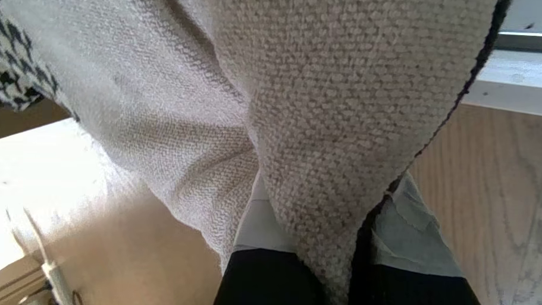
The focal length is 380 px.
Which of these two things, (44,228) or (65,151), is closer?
(65,151)

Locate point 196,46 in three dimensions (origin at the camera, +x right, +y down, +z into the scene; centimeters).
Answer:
(-2.1, -3.1, 11.2)

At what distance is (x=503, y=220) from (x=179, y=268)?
21.91 inches

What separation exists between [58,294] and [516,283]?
1.459m

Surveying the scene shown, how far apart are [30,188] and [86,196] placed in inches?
15.79

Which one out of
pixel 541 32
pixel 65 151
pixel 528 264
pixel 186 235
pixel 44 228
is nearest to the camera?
pixel 541 32

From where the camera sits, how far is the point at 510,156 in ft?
0.836

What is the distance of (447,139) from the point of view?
281 millimetres

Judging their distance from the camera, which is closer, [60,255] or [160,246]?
[160,246]

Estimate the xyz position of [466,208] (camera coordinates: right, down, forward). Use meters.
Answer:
(0.154, 0.044, 0.291)

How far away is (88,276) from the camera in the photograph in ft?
3.681

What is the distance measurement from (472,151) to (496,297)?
0.130 metres

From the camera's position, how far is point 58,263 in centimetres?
130.6

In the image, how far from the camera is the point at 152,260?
76.3cm

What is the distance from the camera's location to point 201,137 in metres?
0.135

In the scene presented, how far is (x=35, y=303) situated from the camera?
1363mm

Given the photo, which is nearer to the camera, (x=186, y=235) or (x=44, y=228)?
(x=186, y=235)

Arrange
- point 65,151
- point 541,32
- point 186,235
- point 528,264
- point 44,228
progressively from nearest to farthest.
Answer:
1. point 541,32
2. point 528,264
3. point 186,235
4. point 65,151
5. point 44,228

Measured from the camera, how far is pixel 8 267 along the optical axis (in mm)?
1423

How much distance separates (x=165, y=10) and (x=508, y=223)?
0.916 feet

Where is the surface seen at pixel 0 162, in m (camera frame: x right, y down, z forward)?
(-0.858, 0.030, 1.258)

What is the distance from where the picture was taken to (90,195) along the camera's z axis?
846 millimetres

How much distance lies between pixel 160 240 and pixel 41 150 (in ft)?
1.489
